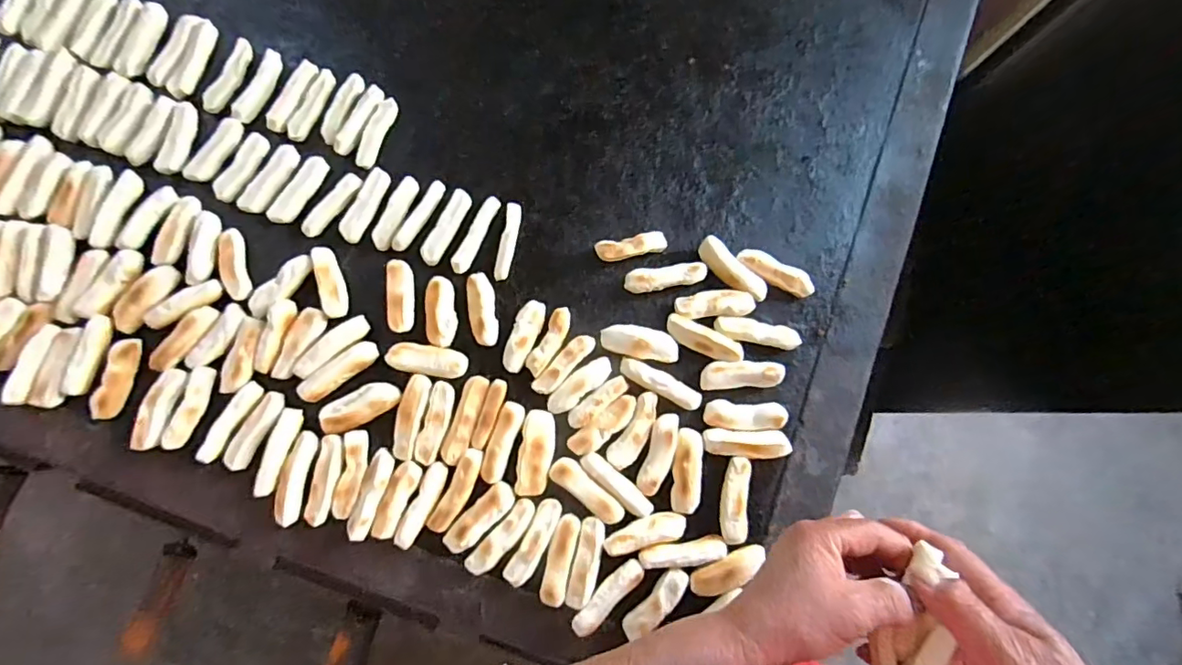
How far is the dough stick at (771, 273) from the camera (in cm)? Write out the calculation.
Endpoints: (737, 253), (815, 291)
Actual span ≈ 7.6 cm
Apparent span = √((815 - 737)² + (291 - 253)²) = 87 px
Focal length ≈ 540 px
Distance from the camera = focal length · actual span / apparent span = 540 · 7.6 / 87 = 47.2 cm
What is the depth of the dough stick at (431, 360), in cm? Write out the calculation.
Endpoints: (386, 353), (468, 367)
Actual span ≈ 7.1 cm
Apparent span = √((468 - 386)² + (367 - 353)²) = 83 px
Distance from the camera = focal length · actual span / apparent span = 540 · 7.1 / 83 = 46.2 cm
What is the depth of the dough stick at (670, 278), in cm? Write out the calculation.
Endpoints: (623, 283), (708, 272)
Actual span ≈ 7.5 cm
Apparent span = √((708 - 623)² + (283 - 272)²) = 86 px
Distance from the camera = focal length · actual span / apparent span = 540 · 7.5 / 86 = 47.1 cm
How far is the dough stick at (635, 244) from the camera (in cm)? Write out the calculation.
Endpoints: (595, 253), (667, 240)
Actual span ≈ 6.5 cm
Apparent span = √((667 - 595)² + (253 - 240)²) = 73 px
Distance from the camera = focal length · actual span / apparent span = 540 · 6.5 / 73 = 48.1 cm
